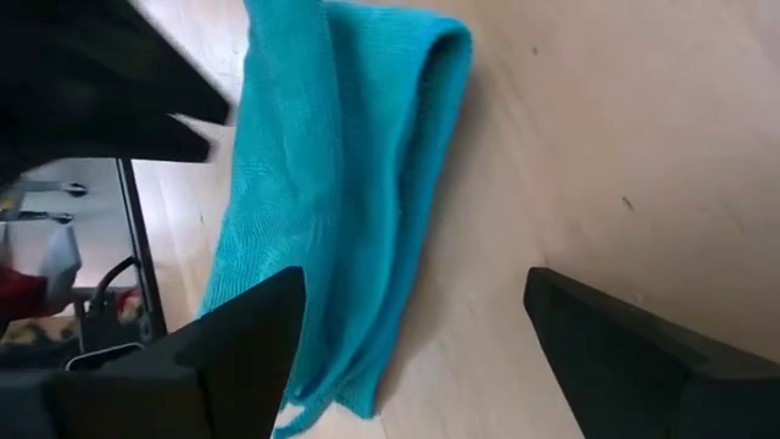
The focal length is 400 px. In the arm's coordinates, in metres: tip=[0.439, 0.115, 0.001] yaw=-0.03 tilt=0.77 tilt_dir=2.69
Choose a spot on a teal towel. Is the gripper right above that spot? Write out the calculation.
Teal towel: at (343, 245)
Spot straight below the gripper: (436, 285)
Error right in the image ≈ -0.029 m
Error up in the image ≈ 0.009 m
Image right, in the arm's axes = (cos(yaw), sin(yaw)) = (cos(-0.03), sin(-0.03)) = (1.000, -0.030)
Image up, in the arm's axes = (-sin(yaw), cos(yaw)) = (0.030, 1.000)
Move = error right × image right + error up × image up = -0.029 × (1.000, -0.030) + 0.009 × (0.030, 1.000) = (-0.029, 0.010) m
New position = tip + move = (0.439, 0.115) + (-0.029, 0.010) = (0.410, 0.125) m
Distance to move = √((-0.029)² + 0.010²) = 0.031 m
Lined up (within 0.02 m)? 0.031 ≥ 0.02, so no
